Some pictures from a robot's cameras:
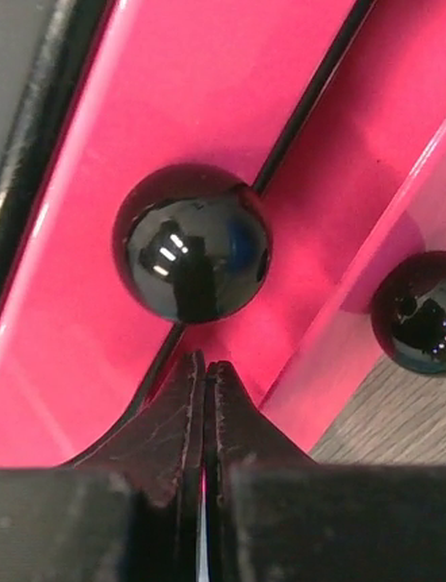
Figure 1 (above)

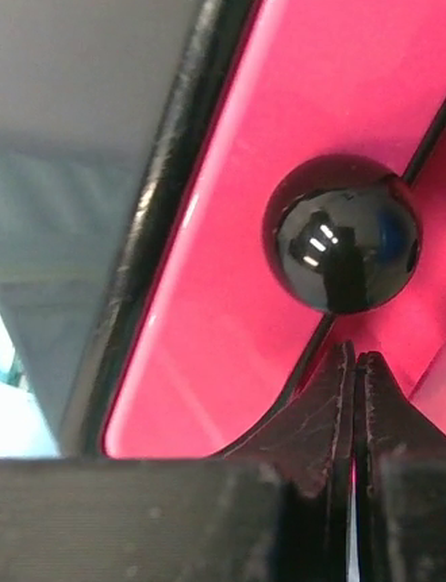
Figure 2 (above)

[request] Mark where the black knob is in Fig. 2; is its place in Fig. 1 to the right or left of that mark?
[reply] Left.
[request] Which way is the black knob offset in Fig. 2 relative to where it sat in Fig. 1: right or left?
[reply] Right.
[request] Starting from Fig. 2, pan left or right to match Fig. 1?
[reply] Right.
